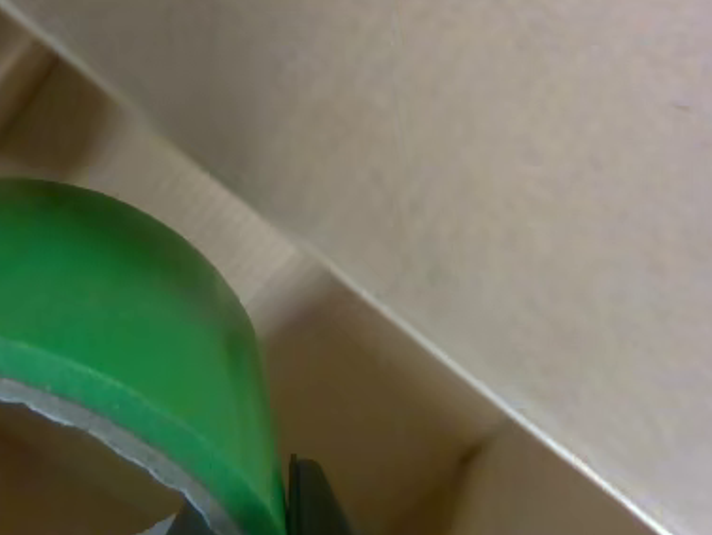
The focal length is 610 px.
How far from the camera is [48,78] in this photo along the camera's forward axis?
155 millimetres

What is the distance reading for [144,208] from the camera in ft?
0.56

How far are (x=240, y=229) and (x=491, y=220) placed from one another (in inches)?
4.01

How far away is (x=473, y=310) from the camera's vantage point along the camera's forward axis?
3.58 inches

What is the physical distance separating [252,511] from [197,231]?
117 mm

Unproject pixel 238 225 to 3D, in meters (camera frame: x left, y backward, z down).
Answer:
(0.035, -0.178, -0.012)

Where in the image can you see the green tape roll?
(46, 305)

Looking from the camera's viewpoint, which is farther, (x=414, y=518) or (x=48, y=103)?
(x=414, y=518)

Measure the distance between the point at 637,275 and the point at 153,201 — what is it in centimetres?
12.5

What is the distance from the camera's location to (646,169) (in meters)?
0.10

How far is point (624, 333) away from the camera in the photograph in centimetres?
9.9

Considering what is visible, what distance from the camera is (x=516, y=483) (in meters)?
0.20

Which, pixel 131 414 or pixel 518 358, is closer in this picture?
pixel 131 414

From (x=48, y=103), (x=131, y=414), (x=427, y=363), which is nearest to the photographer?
(x=131, y=414)

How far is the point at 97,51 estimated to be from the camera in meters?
0.07

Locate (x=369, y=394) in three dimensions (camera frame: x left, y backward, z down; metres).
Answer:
(-0.004, -0.205, 0.042)

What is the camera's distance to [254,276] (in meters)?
0.18
